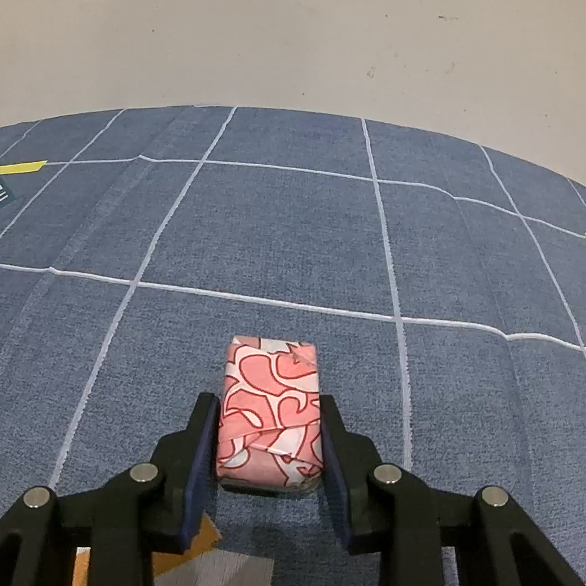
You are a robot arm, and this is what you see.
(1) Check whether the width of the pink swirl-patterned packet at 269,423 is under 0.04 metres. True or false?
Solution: True.
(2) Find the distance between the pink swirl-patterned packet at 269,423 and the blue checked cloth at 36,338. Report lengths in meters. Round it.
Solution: 0.12
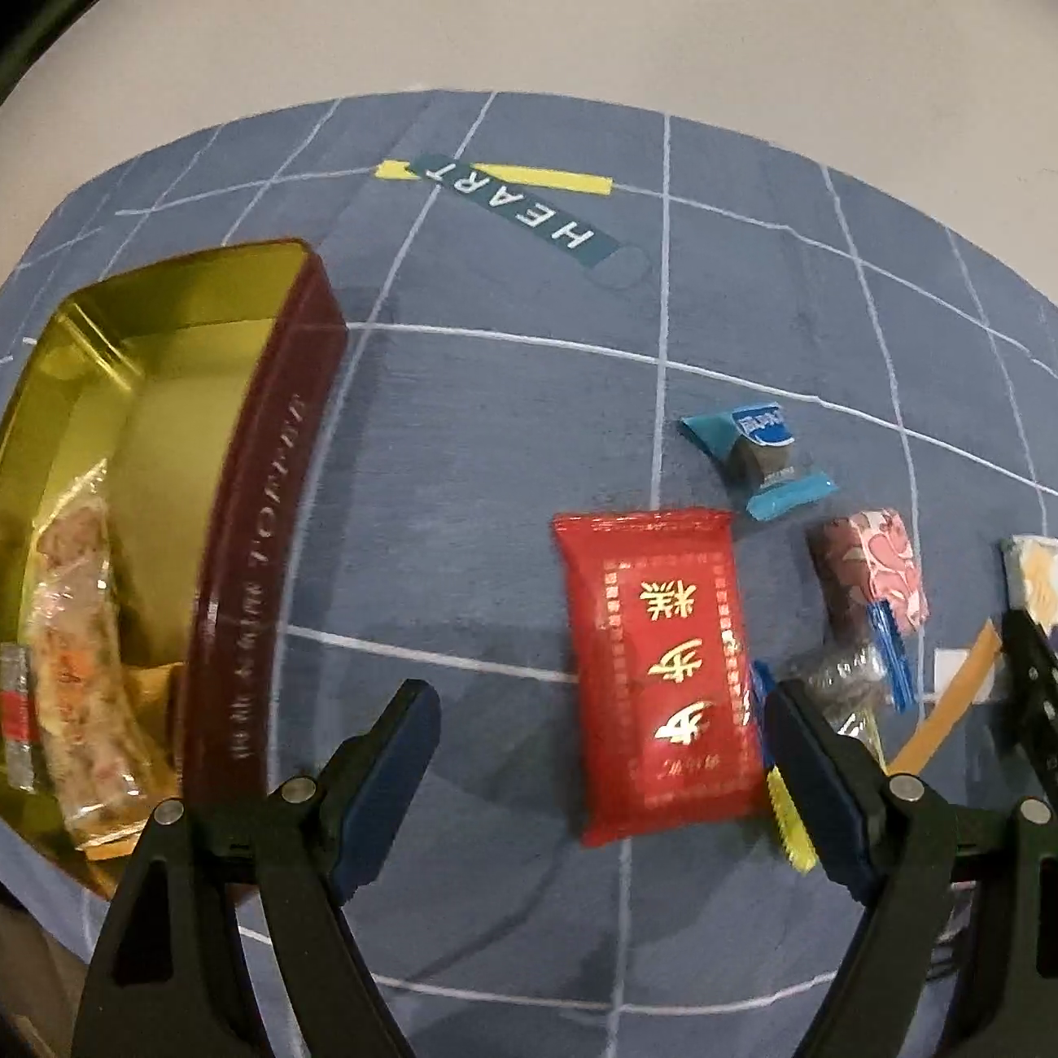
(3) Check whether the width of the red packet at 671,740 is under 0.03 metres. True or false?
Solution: False.
